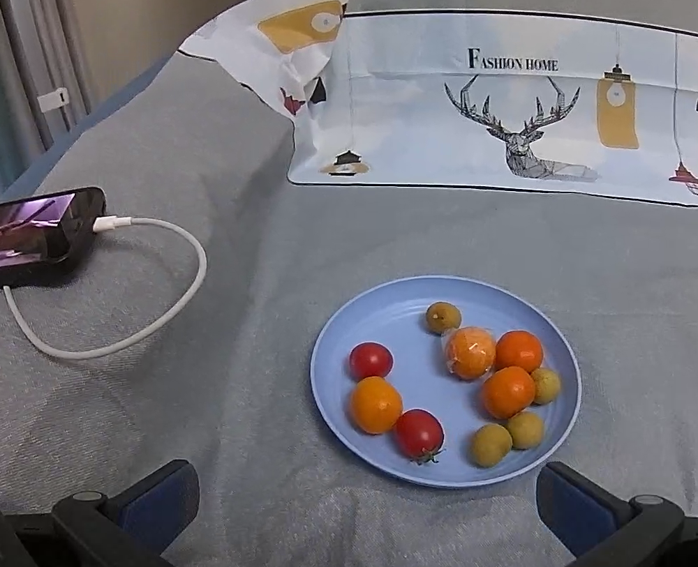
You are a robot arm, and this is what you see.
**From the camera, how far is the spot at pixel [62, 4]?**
774 millimetres

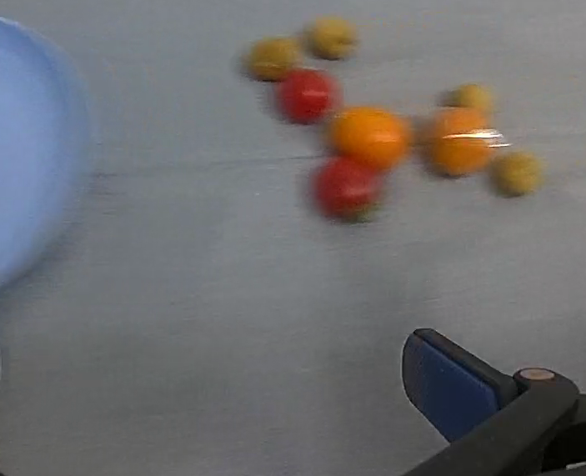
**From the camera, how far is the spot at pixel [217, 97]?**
348 millimetres

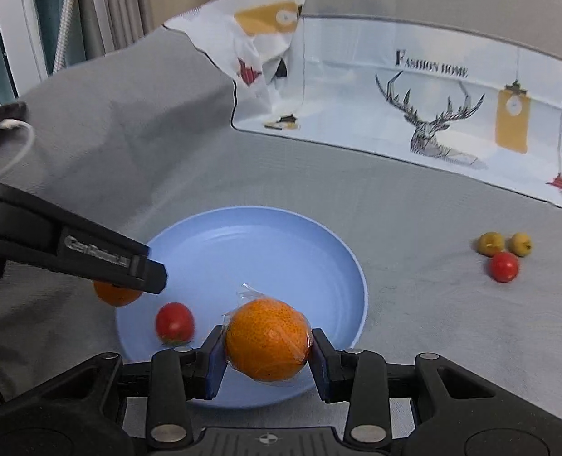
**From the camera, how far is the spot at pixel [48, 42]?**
649 millimetres

